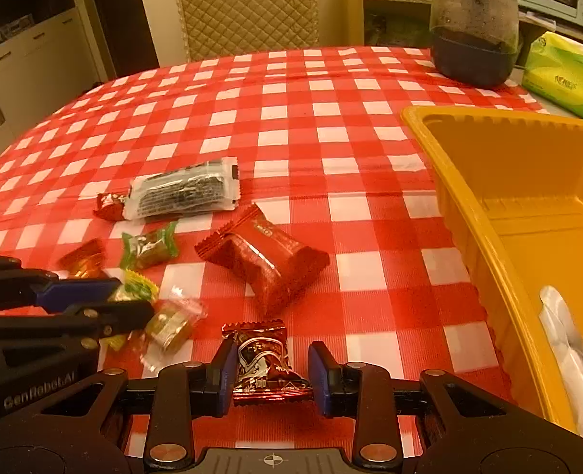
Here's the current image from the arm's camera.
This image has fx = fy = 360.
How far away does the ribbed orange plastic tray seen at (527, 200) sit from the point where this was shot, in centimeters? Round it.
~24cm
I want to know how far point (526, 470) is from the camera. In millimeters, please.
~43mm
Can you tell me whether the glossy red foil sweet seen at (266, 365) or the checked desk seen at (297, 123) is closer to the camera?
The glossy red foil sweet
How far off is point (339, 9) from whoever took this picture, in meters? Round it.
~1.08m
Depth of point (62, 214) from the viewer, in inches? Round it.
~11in
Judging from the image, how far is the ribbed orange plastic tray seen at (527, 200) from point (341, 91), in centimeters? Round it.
~23cm
